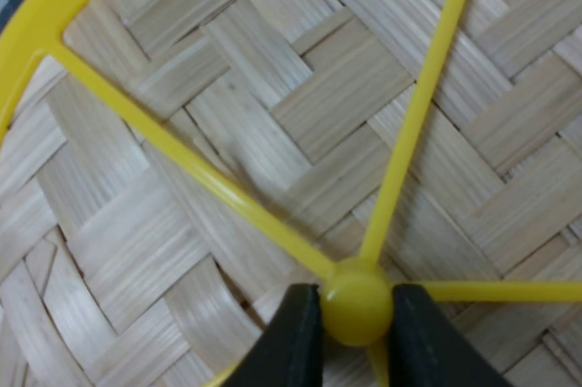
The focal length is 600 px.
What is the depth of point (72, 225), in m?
0.14
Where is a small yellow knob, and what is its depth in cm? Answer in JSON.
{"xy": [357, 286], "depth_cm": 10.7}
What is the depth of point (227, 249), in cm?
13.6
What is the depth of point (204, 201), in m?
0.14
